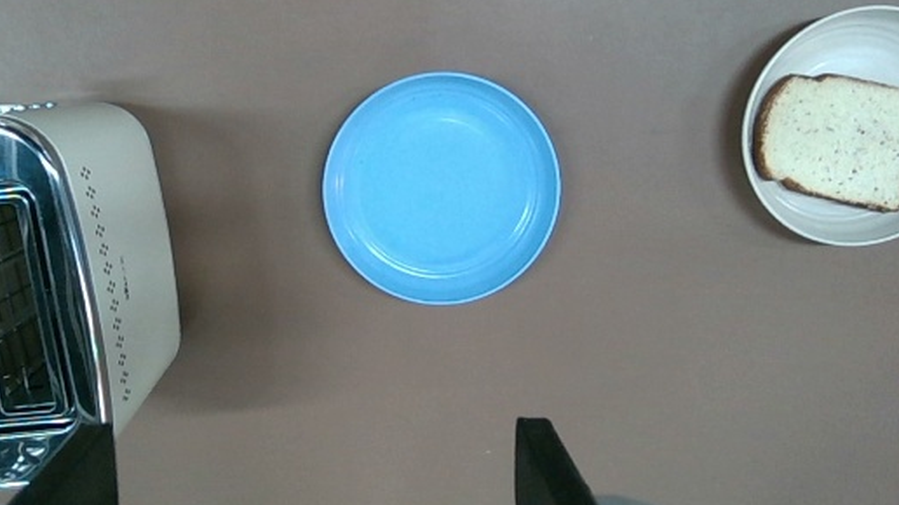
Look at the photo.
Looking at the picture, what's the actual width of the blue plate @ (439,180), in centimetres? 20.0 centimetres.
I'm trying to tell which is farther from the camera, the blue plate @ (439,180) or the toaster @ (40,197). The blue plate.
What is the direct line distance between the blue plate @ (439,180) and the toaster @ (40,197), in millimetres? 313 millimetres.
